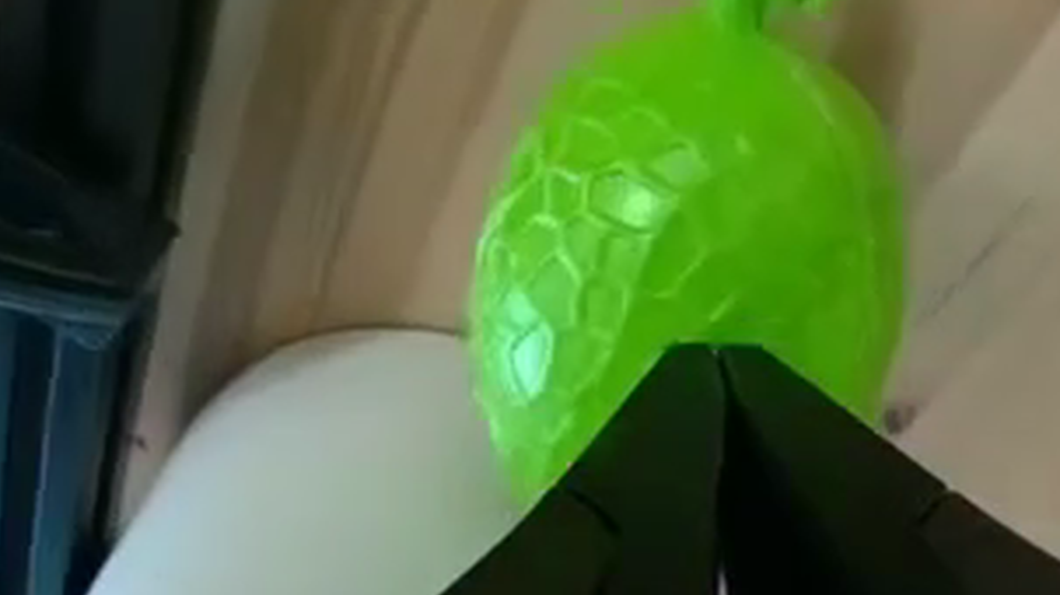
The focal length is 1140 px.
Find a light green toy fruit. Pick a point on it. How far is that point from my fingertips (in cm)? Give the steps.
Where the fingertips would meet: pixel (736, 404), depth: about 11.0 cm
Light green toy fruit: pixel (697, 211), depth: about 11.2 cm
Forward = object depth - fingertip depth = 11.2 - 11.0 = 0.2 cm
Right of the fingertips: about -0.4 cm
Down from the fingertips: about -1.9 cm
Straight-line distance = sqrt(forward^2 + right^2 + down^2) = sqrt(0.2^2 + (-0.4)^2 + (-1.9)^2) = 2.0 cm
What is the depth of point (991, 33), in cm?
13.2
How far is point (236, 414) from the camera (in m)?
0.17
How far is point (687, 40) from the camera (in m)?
0.12
